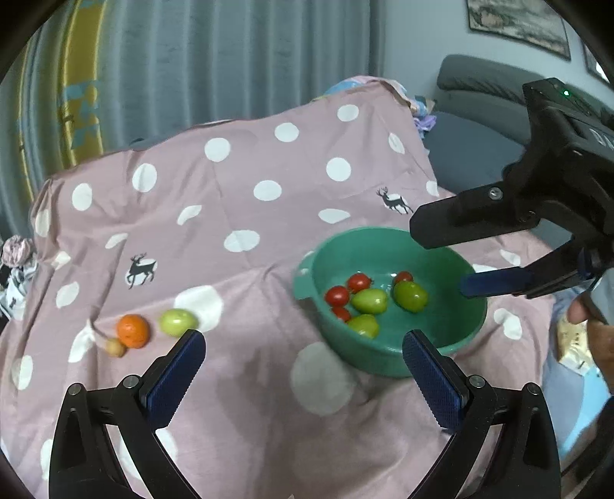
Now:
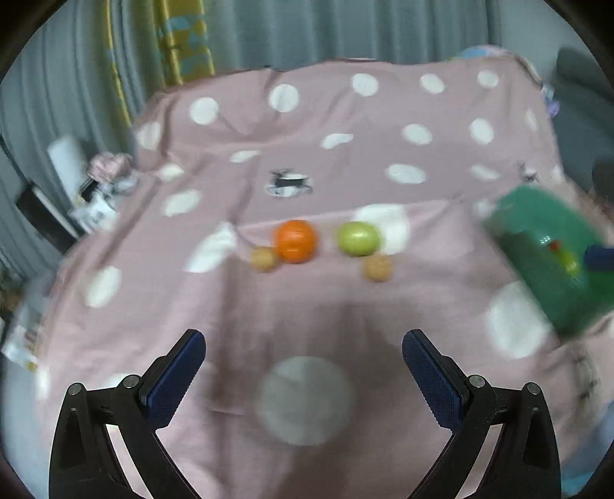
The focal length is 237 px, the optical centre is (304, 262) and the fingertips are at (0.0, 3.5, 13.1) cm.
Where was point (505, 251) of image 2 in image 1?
[308, 313]
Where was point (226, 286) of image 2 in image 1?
[92, 371]
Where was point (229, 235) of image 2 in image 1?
[89, 330]
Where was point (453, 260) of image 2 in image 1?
[256, 329]
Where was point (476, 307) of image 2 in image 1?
[277, 371]
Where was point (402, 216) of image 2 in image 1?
[215, 295]
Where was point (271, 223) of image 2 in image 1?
[115, 318]
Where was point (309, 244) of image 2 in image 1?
[141, 333]
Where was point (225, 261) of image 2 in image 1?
[89, 352]
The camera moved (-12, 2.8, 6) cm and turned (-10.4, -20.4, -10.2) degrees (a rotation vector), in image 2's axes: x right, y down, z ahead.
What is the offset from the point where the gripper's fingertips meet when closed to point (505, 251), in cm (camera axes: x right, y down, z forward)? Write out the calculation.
In image 1: (308, 313)
Lens distortion: too large to triangulate
Depth by eye ≈ 18.0 cm
Right of the camera ≈ 20.8 cm
Down from the camera ≈ -1.1 cm
Offset = (right, down, depth) - fingertips = (20.8, -1.1, 18.0) - (0.0, 3.5, 13.1) = (20.8, -4.6, 4.9) cm
Between the fingers? no
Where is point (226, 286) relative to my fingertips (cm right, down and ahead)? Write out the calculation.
In image 1: (92, 371)
Lens distortion: too large to triangulate
Depth by eye ≈ 20.2 cm
Right of the camera ≈ -6.9 cm
Down from the camera ≈ 2.1 cm
Offset = (right, down, depth) - fingertips = (-6.9, 2.1, 20.2) - (0.0, 3.5, 13.1) = (-6.9, -1.4, 7.1) cm
Between the fingers? no
